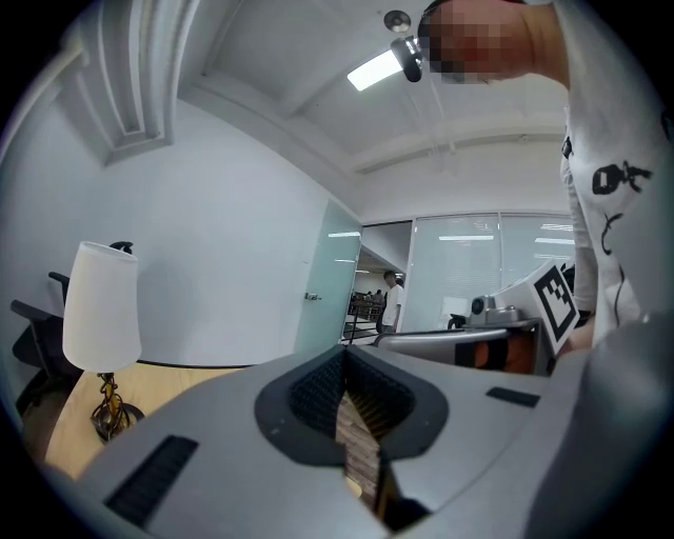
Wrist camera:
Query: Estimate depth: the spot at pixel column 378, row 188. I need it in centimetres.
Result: 256.2 cm
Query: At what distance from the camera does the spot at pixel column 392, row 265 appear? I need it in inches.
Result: 149.1 in
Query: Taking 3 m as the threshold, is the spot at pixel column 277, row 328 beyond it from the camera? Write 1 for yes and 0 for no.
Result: 0
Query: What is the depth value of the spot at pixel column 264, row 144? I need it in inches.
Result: 55.8 in
